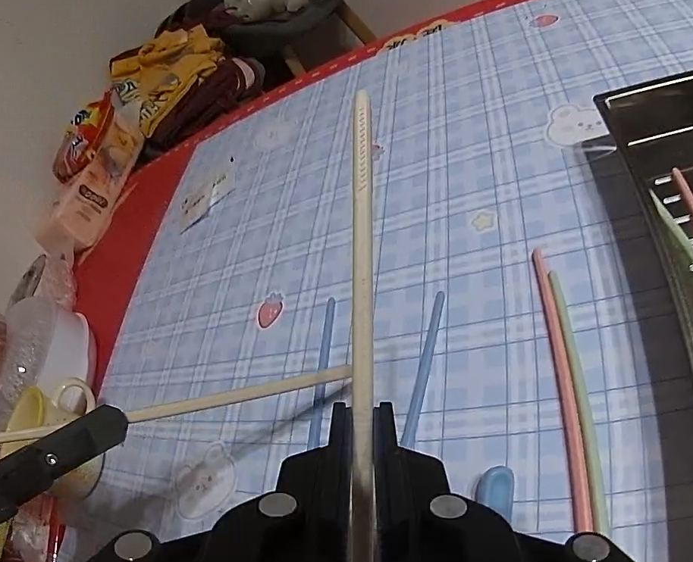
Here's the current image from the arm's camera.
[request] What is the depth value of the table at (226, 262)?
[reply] about 43.6cm
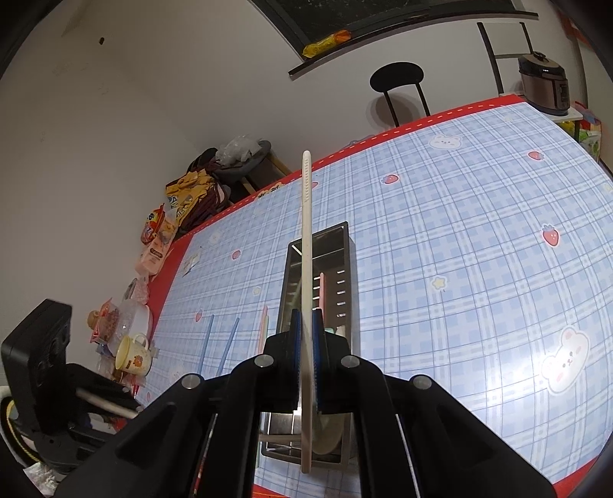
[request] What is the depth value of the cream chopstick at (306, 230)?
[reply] about 13.0cm
